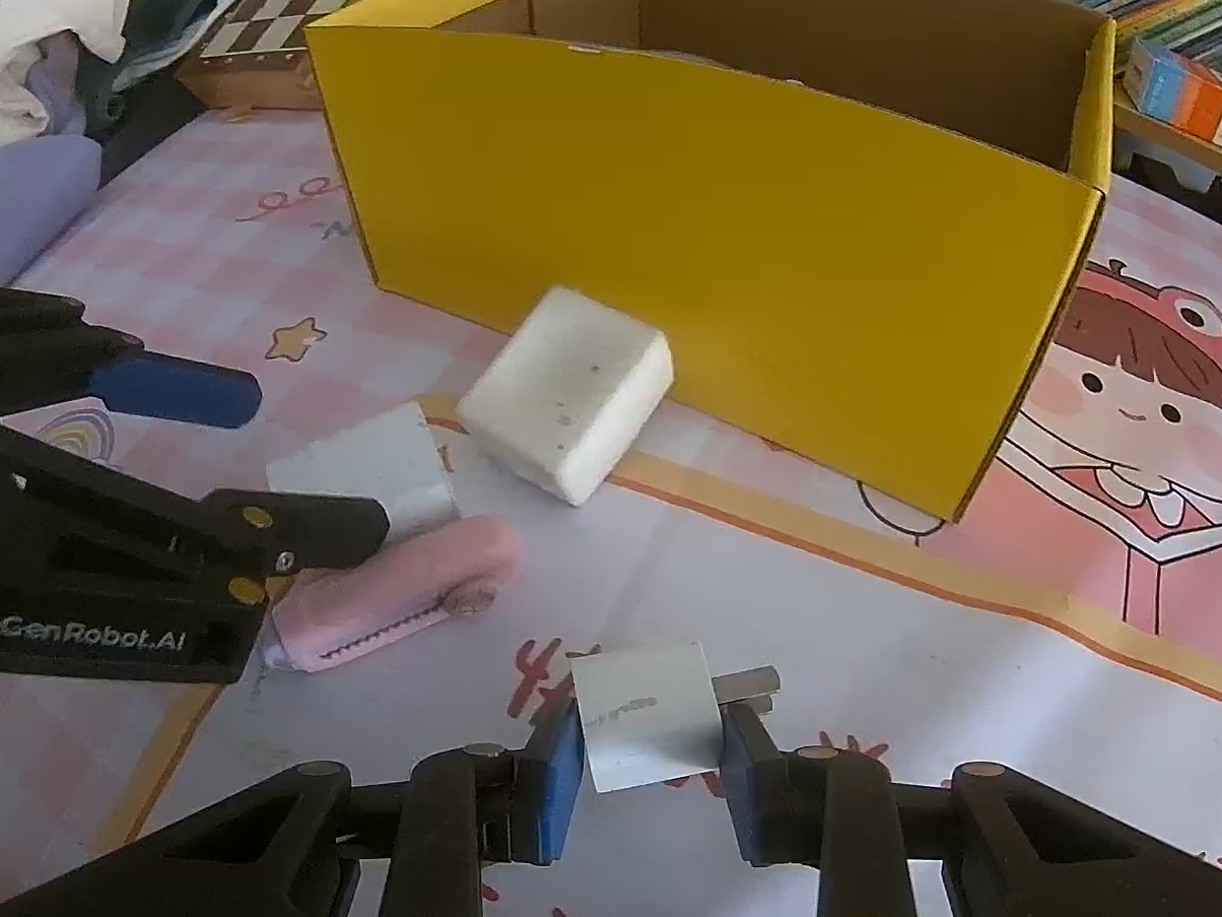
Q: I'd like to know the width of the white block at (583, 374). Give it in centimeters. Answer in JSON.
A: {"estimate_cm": 4.6}
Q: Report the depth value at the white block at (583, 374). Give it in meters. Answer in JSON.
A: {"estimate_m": 0.207}
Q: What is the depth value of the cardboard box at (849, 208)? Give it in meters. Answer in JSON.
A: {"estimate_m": 0.155}
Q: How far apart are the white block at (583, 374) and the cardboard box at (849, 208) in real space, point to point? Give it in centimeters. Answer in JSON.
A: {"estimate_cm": 8.6}
